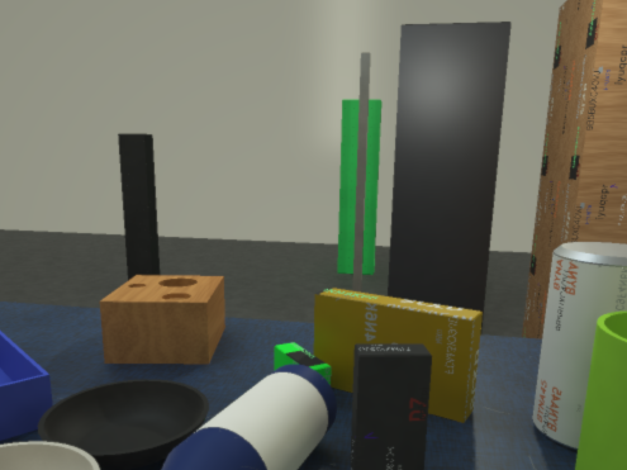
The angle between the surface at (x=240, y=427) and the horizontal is 14°.
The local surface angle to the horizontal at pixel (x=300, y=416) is 54°.
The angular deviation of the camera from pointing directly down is 82°.
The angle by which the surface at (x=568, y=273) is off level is 90°.
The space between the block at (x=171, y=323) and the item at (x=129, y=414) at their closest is 0.09 m.
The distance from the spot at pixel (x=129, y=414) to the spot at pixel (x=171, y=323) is 0.11 m.
